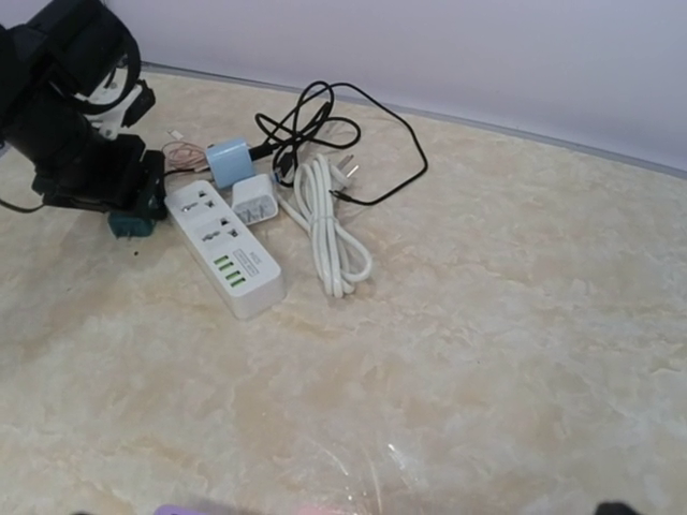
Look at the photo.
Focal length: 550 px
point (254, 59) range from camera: 73 centimeters
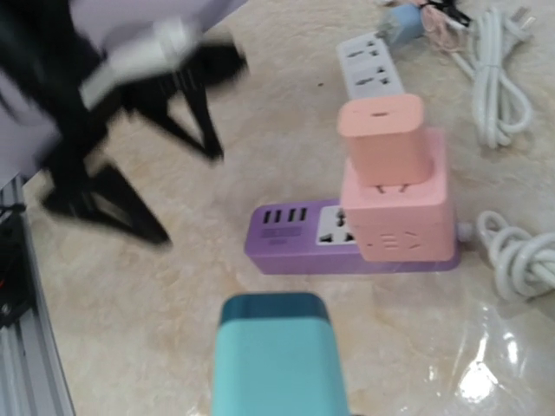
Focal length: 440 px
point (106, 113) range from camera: 27 centimeters
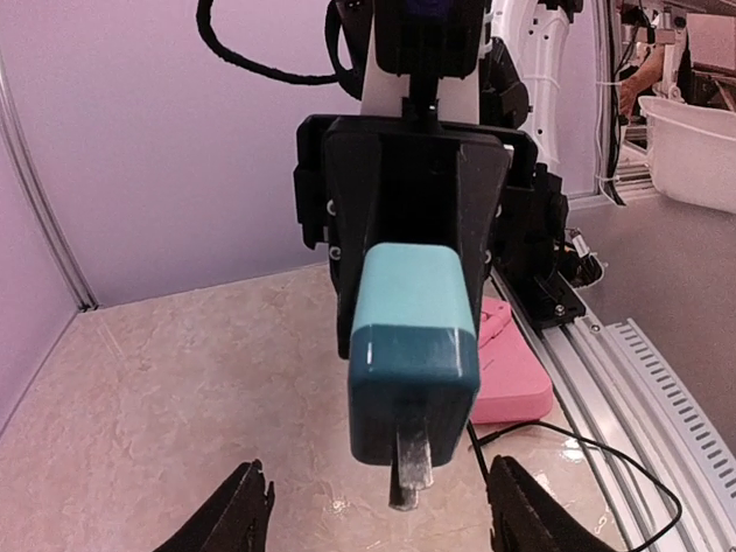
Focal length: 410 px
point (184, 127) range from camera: 57 centimeters
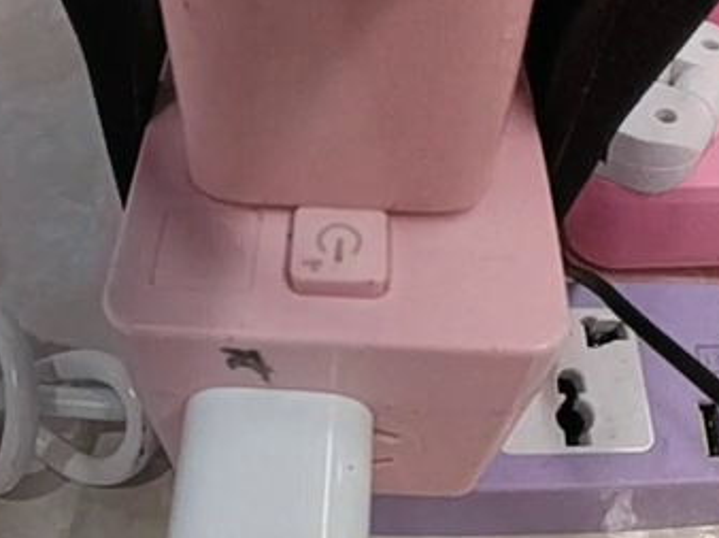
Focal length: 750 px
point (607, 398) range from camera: 15 centimeters
